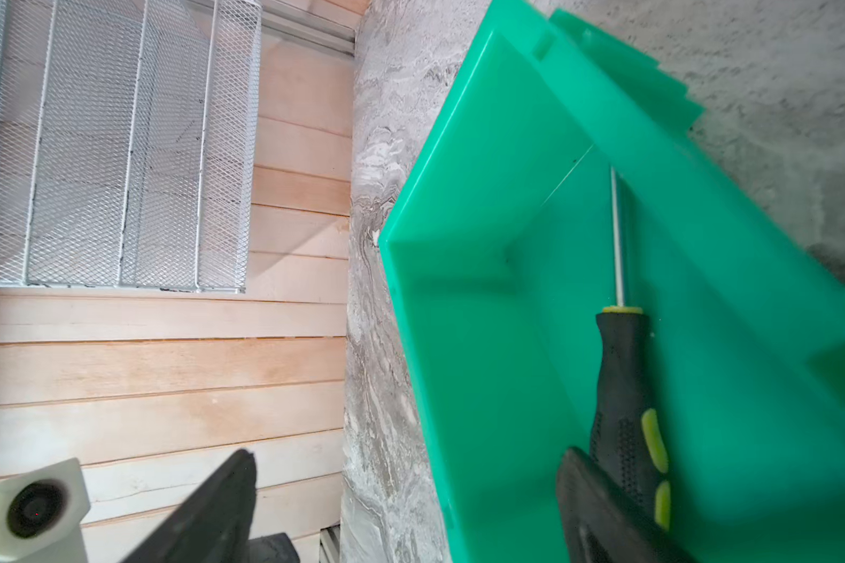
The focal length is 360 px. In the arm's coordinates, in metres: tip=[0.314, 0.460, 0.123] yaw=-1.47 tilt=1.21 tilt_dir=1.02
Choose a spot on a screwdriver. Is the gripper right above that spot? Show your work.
Screwdriver: at (621, 388)
Going straight down, the gripper lands at: (636, 430)
Offset right in the picture ≈ -0.005 m
Offset up in the picture ≈ 0.014 m
Picture right, in the arm's axes = (cos(yaw), sin(yaw)) = (cos(-1.47), sin(-1.47)) = (0.101, -0.995)
Picture up, in the arm's axes = (-sin(yaw), cos(yaw)) = (0.995, 0.101)
Move = offset right × picture right + offset up × picture up = -0.005 × (0.101, -0.995) + 0.014 × (0.995, 0.101) = (0.013, 0.006) m
Goal = tip + move = (0.314, 0.460) + (0.013, 0.006) = (0.327, 0.466) m
Length of the move = √(0.013² + 0.006²) = 0.014 m
Lined up (within 0.02 m)? 0.014 < 0.02, so yes
